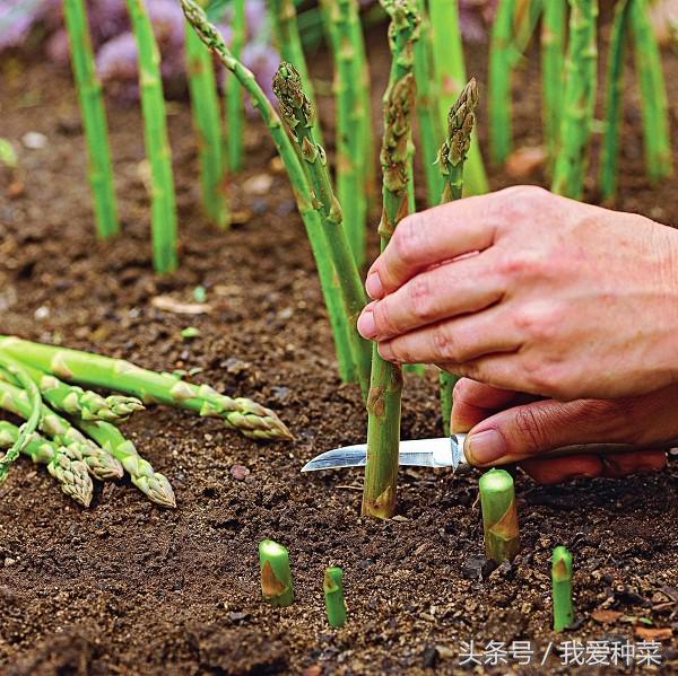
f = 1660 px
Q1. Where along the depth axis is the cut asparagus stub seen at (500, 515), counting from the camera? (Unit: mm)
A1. Roughly 816 millimetres.

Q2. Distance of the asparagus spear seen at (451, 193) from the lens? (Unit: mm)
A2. Maybe 816 millimetres.

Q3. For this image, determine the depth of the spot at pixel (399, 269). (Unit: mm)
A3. 781 millimetres.

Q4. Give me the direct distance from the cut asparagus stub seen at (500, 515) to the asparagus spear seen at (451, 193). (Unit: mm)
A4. Roughly 160 millimetres in a straight line.

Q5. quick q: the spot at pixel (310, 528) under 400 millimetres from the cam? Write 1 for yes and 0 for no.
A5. 0

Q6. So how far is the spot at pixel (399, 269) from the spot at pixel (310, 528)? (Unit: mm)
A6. Roughly 171 millimetres in a straight line.

